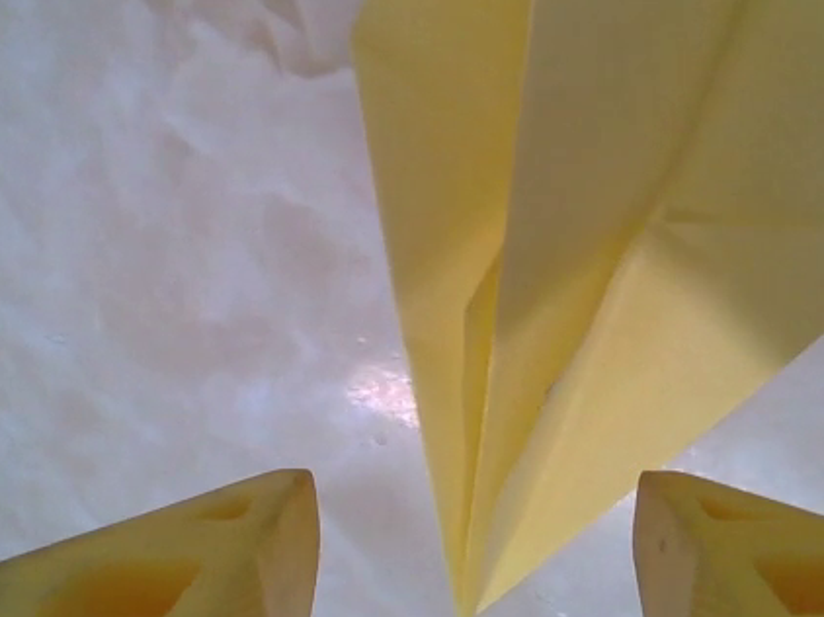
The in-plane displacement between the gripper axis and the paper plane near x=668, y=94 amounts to 2.7 centimeters right and 4.2 centimeters up.
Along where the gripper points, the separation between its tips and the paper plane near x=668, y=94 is 3.5 centimeters.
